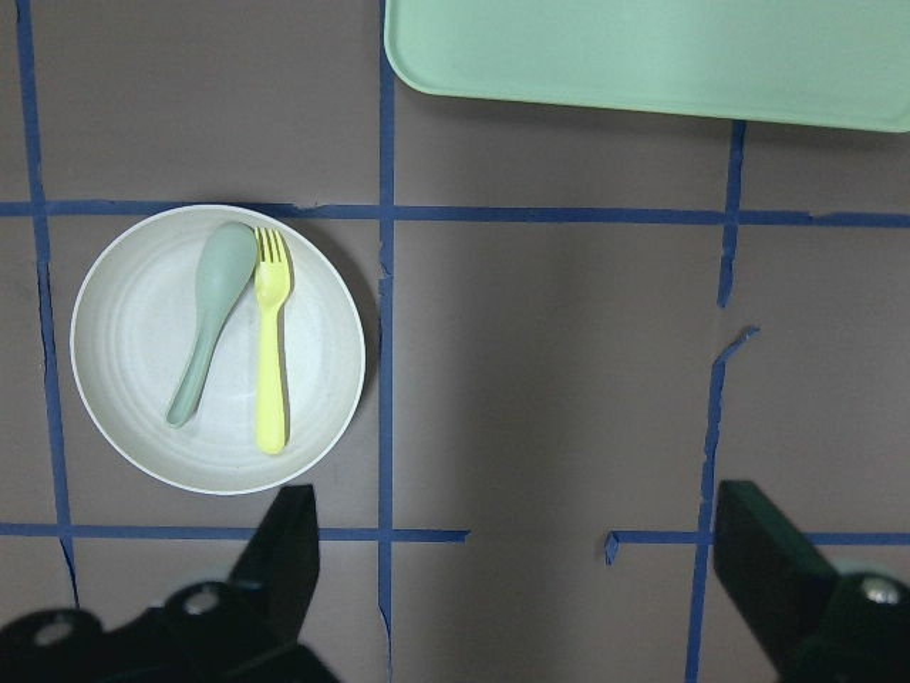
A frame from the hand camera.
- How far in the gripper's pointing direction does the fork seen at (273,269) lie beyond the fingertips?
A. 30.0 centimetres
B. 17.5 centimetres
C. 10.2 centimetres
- A
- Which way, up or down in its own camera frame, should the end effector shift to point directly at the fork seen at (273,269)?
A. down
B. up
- B
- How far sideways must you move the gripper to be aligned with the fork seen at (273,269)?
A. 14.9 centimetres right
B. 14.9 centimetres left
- B
